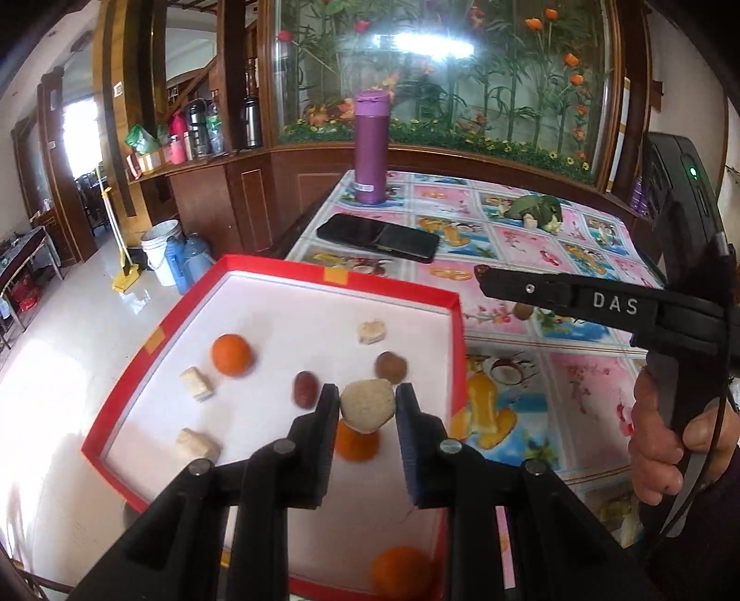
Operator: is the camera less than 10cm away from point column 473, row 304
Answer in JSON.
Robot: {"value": false}
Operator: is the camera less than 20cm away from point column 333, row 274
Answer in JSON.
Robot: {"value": false}
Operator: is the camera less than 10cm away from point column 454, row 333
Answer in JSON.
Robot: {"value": false}
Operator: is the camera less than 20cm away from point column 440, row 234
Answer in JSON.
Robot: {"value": false}
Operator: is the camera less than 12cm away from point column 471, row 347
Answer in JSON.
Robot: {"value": false}
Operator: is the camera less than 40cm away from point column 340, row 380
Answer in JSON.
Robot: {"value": true}
